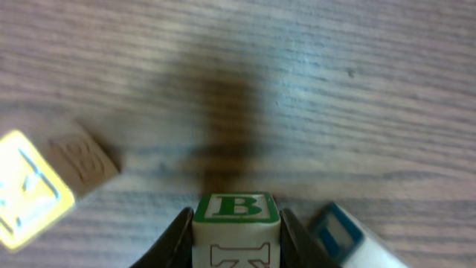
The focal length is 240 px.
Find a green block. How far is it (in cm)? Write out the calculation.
Position in the image: (236, 208)
Endpoints: (198, 207), (277, 207)
Apparent span = 277 - 198 = 79 px
Actual span: about 3.0 cm
Depth = focal length * actual span / apparent span = 240 * 3.0 / 79 = 9.1 cm
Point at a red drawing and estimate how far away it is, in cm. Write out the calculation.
Position in the image: (224, 255)
Endpoints: (210, 254), (269, 254)
Apparent span = 269 - 210 = 59 px
Actual span: about 1.9 cm
Depth = focal length * actual span / apparent span = 240 * 1.9 / 59 = 7.7 cm
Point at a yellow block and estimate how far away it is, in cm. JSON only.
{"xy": [37, 197], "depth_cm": 7.6}
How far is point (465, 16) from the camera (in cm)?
9.8
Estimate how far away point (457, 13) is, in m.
0.098
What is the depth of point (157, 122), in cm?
10.4
